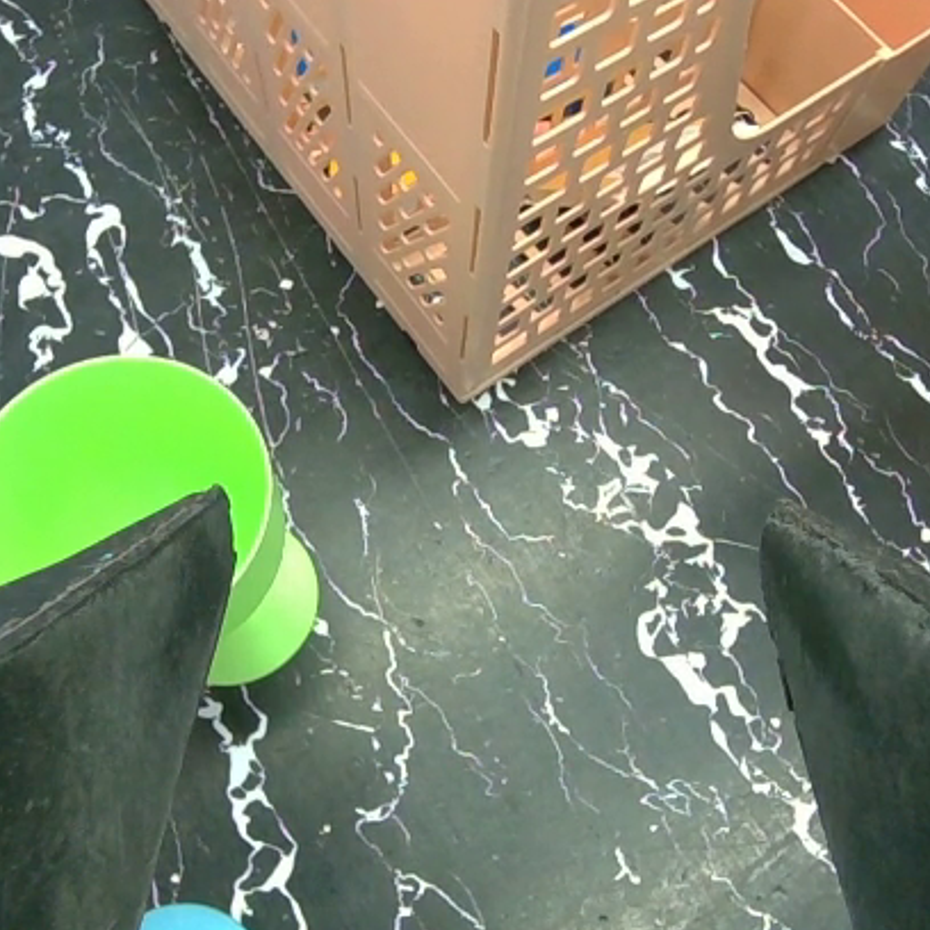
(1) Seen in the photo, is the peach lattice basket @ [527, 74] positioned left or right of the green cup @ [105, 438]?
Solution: right
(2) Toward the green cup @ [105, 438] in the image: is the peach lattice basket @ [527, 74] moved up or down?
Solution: down
